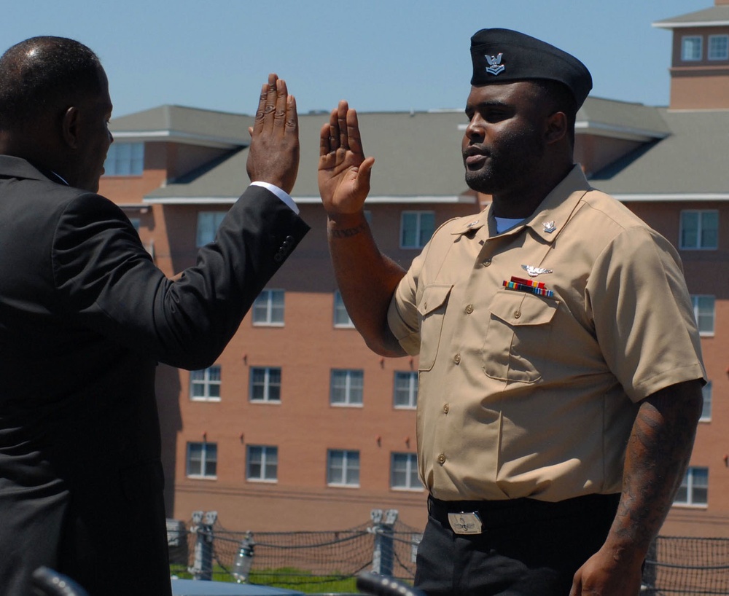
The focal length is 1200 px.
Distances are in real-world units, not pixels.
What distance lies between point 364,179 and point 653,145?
41.1 meters

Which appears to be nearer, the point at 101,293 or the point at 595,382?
the point at 101,293

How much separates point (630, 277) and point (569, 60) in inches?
29.4

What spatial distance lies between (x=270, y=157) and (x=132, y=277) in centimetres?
46

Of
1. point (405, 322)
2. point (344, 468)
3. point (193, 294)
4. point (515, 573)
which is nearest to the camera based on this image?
point (193, 294)

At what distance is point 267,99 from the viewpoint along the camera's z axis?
2.76 meters

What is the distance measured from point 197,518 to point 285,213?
3786 centimetres

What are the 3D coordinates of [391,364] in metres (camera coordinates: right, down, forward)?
(0.92, 2.32, 41.78)

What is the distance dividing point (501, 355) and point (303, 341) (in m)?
39.9

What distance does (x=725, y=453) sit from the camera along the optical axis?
124 feet

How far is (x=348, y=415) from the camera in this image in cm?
4259

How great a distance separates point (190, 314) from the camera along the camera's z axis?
230 cm

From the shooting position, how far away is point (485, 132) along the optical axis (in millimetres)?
3443

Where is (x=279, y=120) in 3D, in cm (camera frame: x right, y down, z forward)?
(-19, -40, 269)

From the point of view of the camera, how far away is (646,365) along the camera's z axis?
304 cm

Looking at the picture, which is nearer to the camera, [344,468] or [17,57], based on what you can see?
[17,57]

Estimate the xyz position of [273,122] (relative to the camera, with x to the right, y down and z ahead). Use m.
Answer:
(-0.20, -0.39, 2.69)

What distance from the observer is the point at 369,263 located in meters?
3.86

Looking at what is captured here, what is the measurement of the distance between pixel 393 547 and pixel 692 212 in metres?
20.0

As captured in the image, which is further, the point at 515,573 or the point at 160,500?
the point at 515,573

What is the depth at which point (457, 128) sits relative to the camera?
1844 inches

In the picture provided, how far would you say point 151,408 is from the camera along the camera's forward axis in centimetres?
264

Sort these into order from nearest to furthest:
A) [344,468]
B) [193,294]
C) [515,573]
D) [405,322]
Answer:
1. [193,294]
2. [515,573]
3. [405,322]
4. [344,468]
